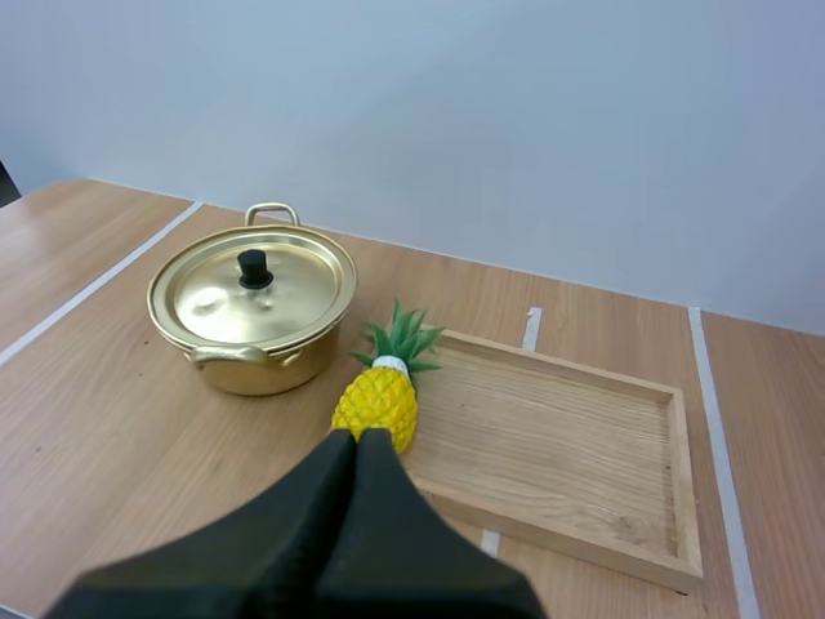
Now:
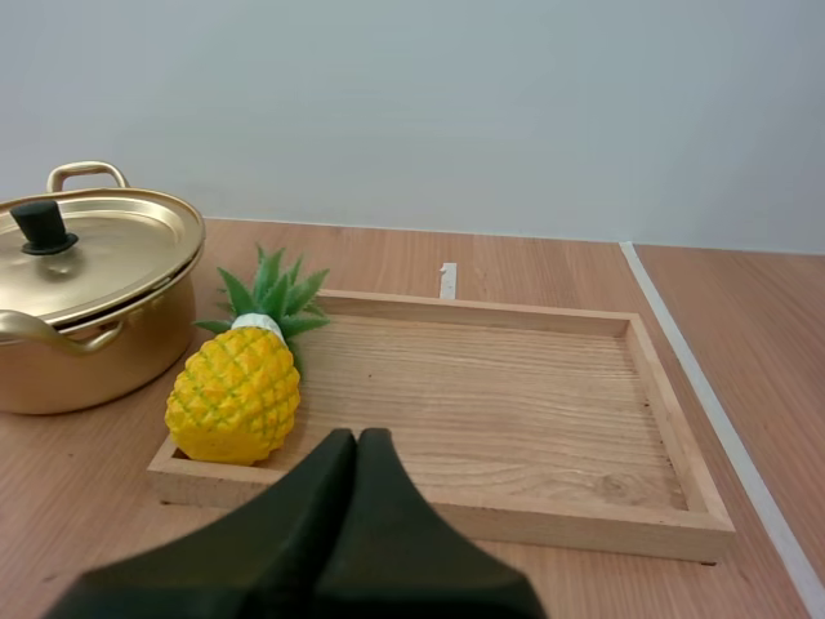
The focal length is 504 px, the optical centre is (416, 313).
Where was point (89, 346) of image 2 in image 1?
[283, 363]
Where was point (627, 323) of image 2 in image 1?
[670, 395]
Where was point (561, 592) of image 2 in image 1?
[573, 589]
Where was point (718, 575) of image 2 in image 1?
[686, 603]
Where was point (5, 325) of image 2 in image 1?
[245, 356]
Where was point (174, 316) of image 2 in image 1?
[330, 338]
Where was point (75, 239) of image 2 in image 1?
[272, 277]
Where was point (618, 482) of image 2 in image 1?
[630, 523]
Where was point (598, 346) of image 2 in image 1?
[643, 409]
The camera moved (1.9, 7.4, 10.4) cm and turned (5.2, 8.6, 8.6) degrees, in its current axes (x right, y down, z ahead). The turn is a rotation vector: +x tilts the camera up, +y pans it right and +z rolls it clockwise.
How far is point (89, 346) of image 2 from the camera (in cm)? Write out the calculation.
In image 1: (283, 363)
Lens distortion: small
Without the rotation = (283, 363) rotated by (-5.2, -8.6, -8.6) degrees = (209, 440)
Parallax in x = 209 − 89 = 120 px
Pixels from centre = 209 − 416 = -207 px
Depth = (focal length × move right − pixels from centre × move ahead) / parallax = (504 × 1.9 − (-207) × 10.4) / 120 = (957.6 − (-2152.8)) / 120 = 3110.4 / 120 = 25.9 cm
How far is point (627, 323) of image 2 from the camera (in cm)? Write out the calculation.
In image 1: (670, 395)
Lens distortion: small
Without the rotation = (670, 395) rotated by (-5.2, -8.6, -8.6) degrees = (596, 404)
Parallax in y = 404 − 323 = 81 px
Pixels from centre = 404 − 313 = 91 px
Depth = (focal length × move down − pixels from centre × move ahead) / parallax = (504 × 7.4 − 91 × 10.4) / 81 = (3729.6 − 946.4) / 81 = 2783.2 / 81 = 34.4 cm
